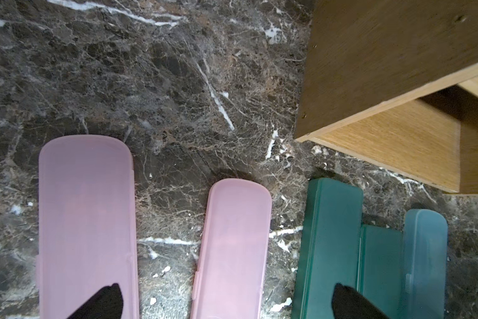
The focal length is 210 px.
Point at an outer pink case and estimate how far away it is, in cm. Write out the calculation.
Pixel: (228, 277)
Endpoints: (195, 273), (263, 280)
Span in pixels = √((263 − 195)² + (280 − 273)²) = 68 px
Real span ≈ 7.5 cm
Depth = focal length × real span ÷ span in pixels = 210 × 7.5 ÷ 68 = 23.2 cm
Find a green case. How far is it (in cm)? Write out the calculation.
Pixel: (329, 253)
Endpoints: (298, 266), (356, 274)
Span in pixels = √((356 − 298)² + (274 − 266)²) = 59 px
Real span ≈ 7.3 cm
Depth = focal length × real span ÷ span in pixels = 210 × 7.3 ÷ 59 = 26.0 cm
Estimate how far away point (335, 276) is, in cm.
25.2
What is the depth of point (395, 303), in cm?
27.5
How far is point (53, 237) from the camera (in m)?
0.18
